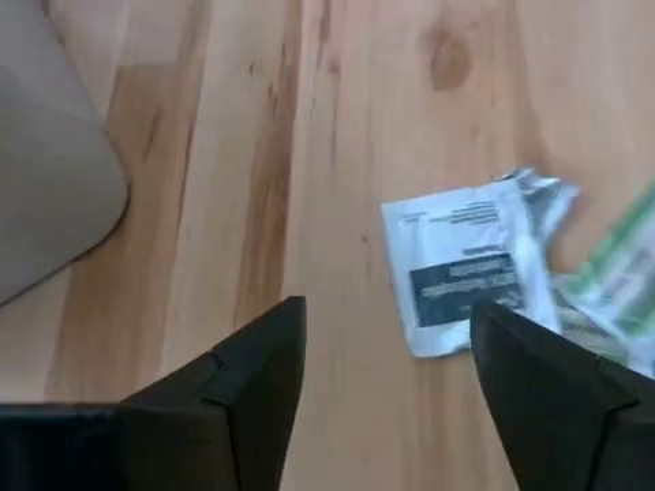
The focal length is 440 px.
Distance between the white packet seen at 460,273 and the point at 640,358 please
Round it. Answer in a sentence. The estimated distance from the point at 640,358 to the white packet seen at 460,273 is 6 centimetres.
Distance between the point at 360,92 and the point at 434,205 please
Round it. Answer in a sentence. The estimated distance from the point at 434,205 to the point at 360,92 is 6 centimetres.
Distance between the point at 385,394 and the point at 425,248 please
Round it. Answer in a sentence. The estimated distance from the point at 425,248 to the point at 385,394 is 5 centimetres.
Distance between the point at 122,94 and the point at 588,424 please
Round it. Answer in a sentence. The estimated distance from the point at 588,424 to the point at 122,94 is 22 centimetres.
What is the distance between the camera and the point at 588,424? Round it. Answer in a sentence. The point at 588,424 lies at roughly 6 centimetres from the camera.
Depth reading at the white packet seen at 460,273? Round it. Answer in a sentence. From where the picture was taken, the white packet seen at 460,273 is about 15 centimetres away.
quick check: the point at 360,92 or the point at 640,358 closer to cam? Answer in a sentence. Of the point at 360,92 and the point at 640,358, the shallower in depth is the point at 640,358.
